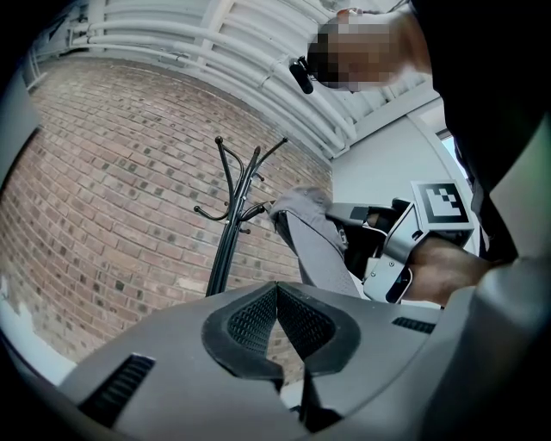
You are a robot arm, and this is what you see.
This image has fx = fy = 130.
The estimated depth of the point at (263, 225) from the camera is 782 mm.
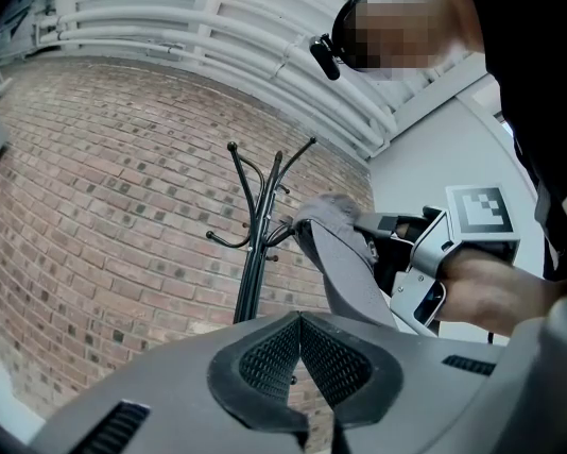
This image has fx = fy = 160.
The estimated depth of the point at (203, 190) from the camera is 662 mm.
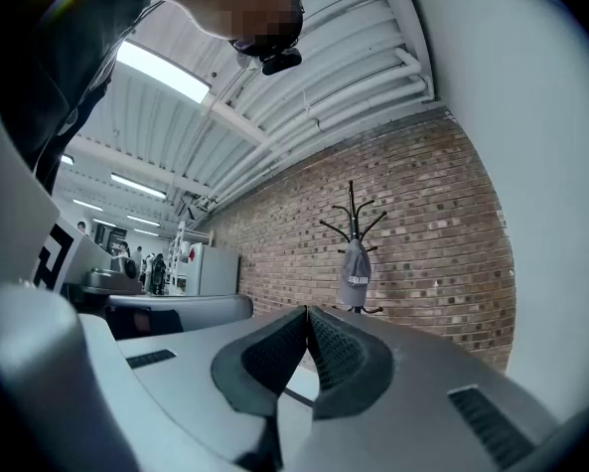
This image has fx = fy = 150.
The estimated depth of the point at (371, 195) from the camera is 1045 mm.
